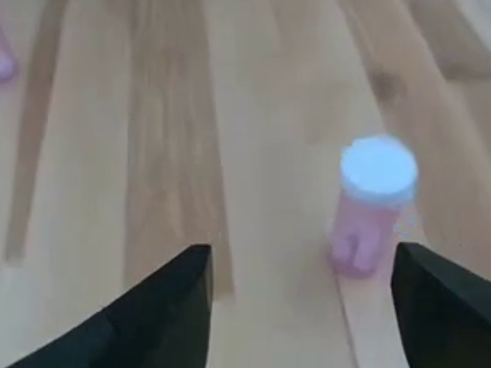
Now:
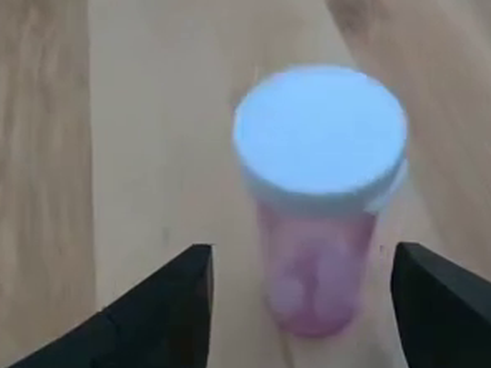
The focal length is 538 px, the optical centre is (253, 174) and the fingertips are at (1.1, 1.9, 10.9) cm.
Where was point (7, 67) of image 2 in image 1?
[161, 99]
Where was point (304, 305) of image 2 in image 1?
[349, 259]
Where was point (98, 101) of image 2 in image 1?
[222, 129]
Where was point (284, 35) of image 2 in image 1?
[339, 96]
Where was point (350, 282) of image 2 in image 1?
[380, 245]
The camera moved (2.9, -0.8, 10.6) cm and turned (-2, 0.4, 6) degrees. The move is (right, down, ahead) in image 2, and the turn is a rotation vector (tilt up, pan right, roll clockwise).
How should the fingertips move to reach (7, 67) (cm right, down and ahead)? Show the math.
Match in image 1: (161, 99)
Lens distortion: small
With the camera's turn undone = (161, 99) rotated by (2, -0.4, -6) degrees = (148, 90)
Shift in x = 148 - 7 = 141 px
Pixels from centre = 148 - 253 = -105 px
Depth = (focal length * move right - pixels from centre * move ahead) / shift = (538 * 2.9 - (-105) * 10.6) / 141 = (1560.2 - (-1113)) / 141 = 2673.2 / 141 = 19.0 cm
Right of the camera = (x - centre x) * depth / focal length = (7 - 253) * 19.0 / 538 = -8.7 cm
Down from the camera = (y - centre y) * depth / focal length = (67 - 174) * 19.0 / 538 = -3.8 cm
From the fingertips = (right, down, depth) - fingertips = (-8.7, -3.8, 19.0) - (1.1, 1.9, 10.9) = (-9.8, -5.7, 8.1) cm
Between the fingers? no
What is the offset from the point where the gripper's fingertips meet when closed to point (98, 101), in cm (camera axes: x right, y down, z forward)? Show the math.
Match in image 1: (222, 129)
Lens distortion: small
With the camera's turn undone = (222, 129) rotated by (2, -0.4, -6) degrees = (213, 114)
Shift in x = 213 - 98 = 115 px
Pixels from centre = 213 - 253 = -40 px
Depth = (focal length * move right - pixels from centre * move ahead) / shift = (538 * 2.9 - (-40) * 10.6) / 115 = (1560.2 - (-424)) / 115 = 1984.2 / 115 = 17.3 cm
Right of the camera = (x - centre x) * depth / focal length = (98 - 253) * 17.3 / 538 = -5.0 cm
Down from the camera = (y - centre y) * depth / focal length = (101 - 174) * 17.3 / 538 = -2.3 cm
From the fingertips = (right, down, depth) - fingertips = (-5.0, -2.3, 17.3) - (1.1, 1.9, 10.9) = (-6.1, -4.2, 6.4) cm
Between the fingers? no
